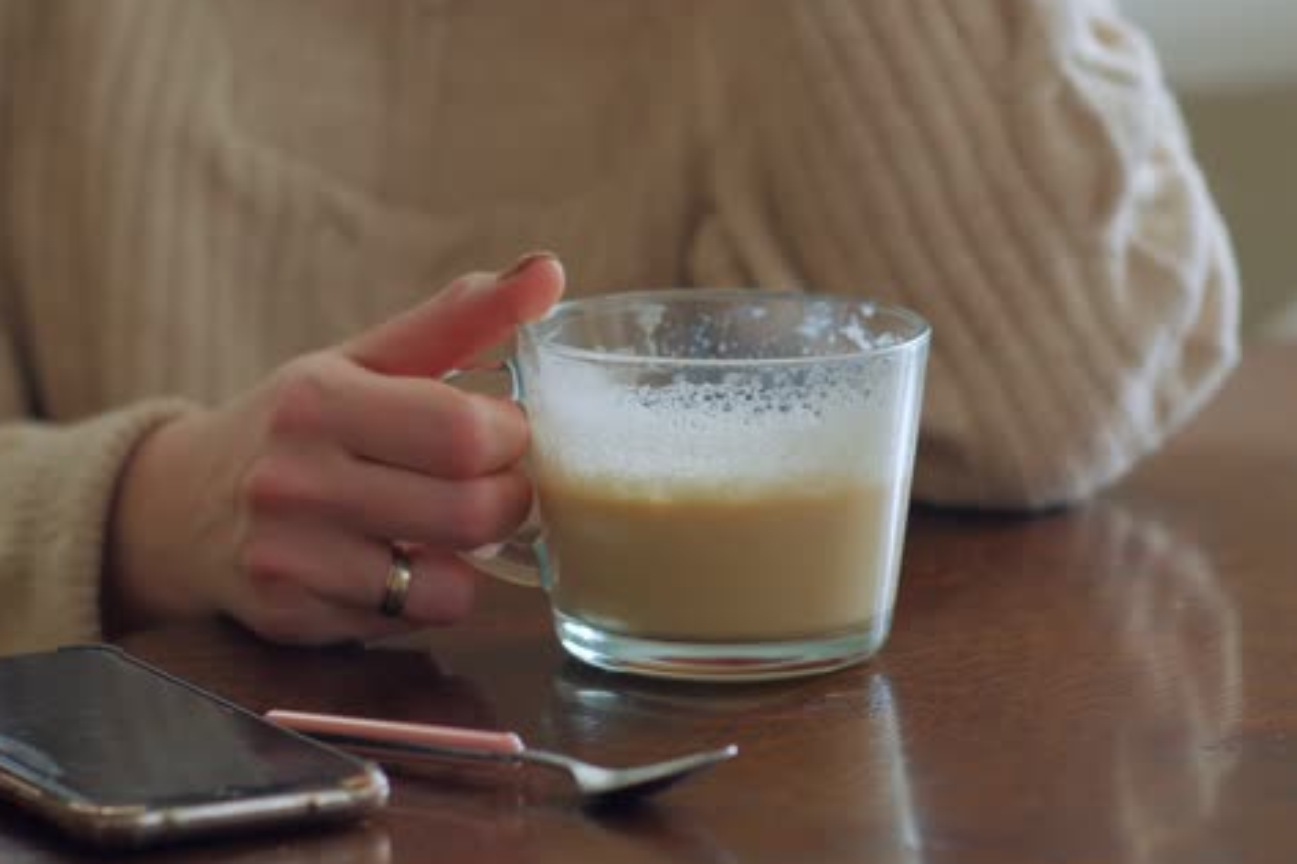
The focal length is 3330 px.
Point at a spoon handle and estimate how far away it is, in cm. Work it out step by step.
Location: (401, 733)
Opposite edges: (267, 717), (525, 747)
Size in pixels = sqrt((525 - 267)^2 + (747 - 717)^2) = 260 px
Real size: about 5.8 cm
Depth = focal length * real size / size in pixels = 3330 * 5.8 / 260 = 74.3 cm
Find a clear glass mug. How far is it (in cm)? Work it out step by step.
Location: (719, 478)
Opposite edges: (500, 577), (922, 385)
Size in pixels = sqrt((922 - 500)^2 + (577 - 385)^2) = 464 px
Real size: about 11.1 cm
Depth = focal length * real size / size in pixels = 3330 * 11.1 / 464 = 79.7 cm
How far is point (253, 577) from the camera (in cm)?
85.9
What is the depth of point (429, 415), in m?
0.829
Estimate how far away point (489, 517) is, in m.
0.832
